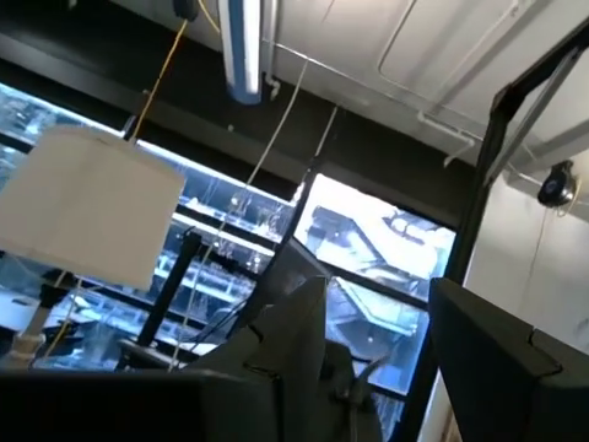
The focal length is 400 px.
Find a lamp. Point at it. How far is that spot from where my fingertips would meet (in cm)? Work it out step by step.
Where the fingertips would meet: pixel (376, 294), depth ≈ 11.0 cm
Lamp: pixel (244, 62), depth ≈ 213.2 cm
Forward = object depth - fingertip depth = 213.2 - 11.0 = 202.2 cm
Right of the fingertips ≈ -52.3 cm
Down from the fingertips ≈ -89.7 cm
Total distance = √(forward² + right² + down²) = √(202.2² + (-52.3)² + (-89.7)²) = 227.3 cm
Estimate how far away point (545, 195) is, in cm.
343.9
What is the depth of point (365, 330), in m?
3.68
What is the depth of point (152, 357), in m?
1.20
